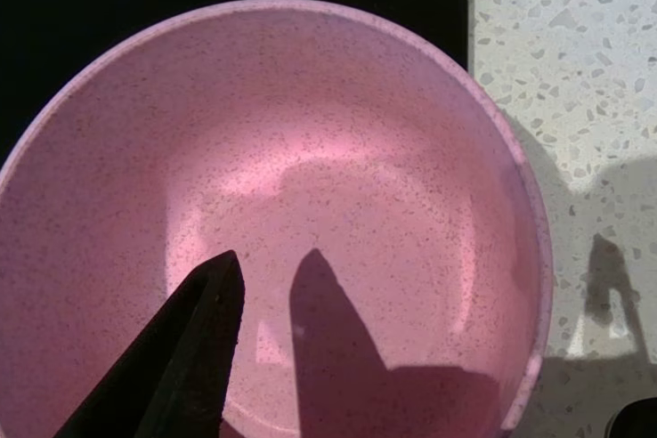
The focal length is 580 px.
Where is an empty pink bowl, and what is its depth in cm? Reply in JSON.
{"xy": [329, 146], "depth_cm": 15.6}
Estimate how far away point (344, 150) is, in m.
0.16
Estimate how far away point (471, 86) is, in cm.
10.4
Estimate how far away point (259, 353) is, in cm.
15.7
